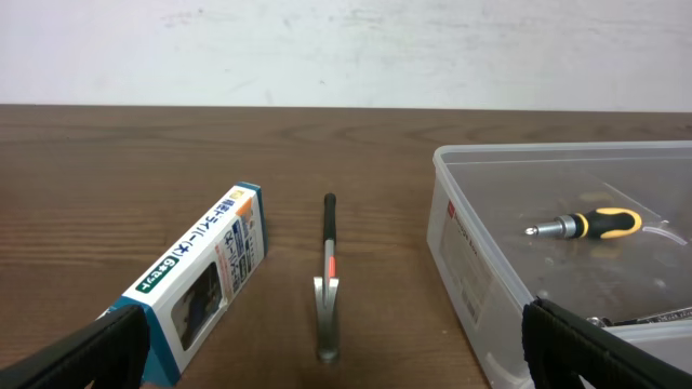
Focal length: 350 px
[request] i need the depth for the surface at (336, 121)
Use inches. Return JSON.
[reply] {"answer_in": 22.2}
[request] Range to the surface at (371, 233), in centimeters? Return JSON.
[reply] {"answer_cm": 36.1}
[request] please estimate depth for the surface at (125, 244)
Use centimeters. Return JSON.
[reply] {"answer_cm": 33.0}
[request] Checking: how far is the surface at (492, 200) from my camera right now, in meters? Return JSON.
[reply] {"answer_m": 0.340}
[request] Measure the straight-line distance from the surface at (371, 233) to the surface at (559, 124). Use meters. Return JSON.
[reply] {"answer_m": 0.438}
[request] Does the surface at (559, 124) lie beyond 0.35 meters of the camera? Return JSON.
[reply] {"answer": true}
